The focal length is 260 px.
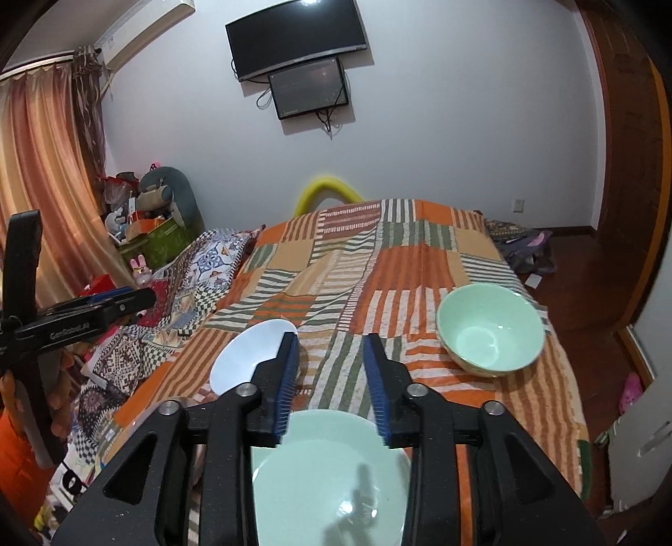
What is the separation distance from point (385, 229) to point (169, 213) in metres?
1.505

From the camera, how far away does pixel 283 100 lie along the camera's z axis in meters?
1.135

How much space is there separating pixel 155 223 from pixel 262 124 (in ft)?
2.964

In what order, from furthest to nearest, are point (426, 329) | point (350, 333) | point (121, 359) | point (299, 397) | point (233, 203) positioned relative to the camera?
point (233, 203) → point (121, 359) → point (350, 333) → point (426, 329) → point (299, 397)

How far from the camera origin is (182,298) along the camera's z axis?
777 millimetres

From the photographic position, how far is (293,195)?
1.528 metres

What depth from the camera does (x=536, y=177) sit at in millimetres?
1195

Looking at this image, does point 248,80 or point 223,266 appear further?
point 248,80

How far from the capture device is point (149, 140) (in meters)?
1.344

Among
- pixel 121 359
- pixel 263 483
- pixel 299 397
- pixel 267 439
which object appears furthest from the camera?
pixel 121 359

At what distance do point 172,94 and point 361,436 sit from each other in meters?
1.977

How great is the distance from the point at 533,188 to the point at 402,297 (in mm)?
1619

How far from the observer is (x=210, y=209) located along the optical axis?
5.352ft

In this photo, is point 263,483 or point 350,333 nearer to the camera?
point 263,483

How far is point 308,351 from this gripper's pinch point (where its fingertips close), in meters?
0.243

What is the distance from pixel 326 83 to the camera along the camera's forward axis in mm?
1061

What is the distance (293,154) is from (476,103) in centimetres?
112.8

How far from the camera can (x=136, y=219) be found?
1.327 metres

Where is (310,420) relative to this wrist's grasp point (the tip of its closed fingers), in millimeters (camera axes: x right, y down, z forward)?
(-20, 113, 118)

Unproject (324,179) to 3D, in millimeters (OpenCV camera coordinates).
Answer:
(-27, -589, 1449)

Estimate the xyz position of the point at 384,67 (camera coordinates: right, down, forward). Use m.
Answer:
(0.298, -1.129, 1.017)

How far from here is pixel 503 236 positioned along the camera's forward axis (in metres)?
1.167

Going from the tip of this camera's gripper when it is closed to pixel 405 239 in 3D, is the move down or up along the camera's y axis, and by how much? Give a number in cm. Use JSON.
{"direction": "up", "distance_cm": 13.5}

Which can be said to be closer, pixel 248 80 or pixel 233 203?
pixel 248 80

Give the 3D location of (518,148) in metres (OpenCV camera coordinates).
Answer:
(1.165, -0.806, 1.122)

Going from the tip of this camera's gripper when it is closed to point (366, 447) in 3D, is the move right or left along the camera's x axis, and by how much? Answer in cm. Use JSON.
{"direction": "right", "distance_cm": 3.5}

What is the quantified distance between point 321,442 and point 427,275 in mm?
346
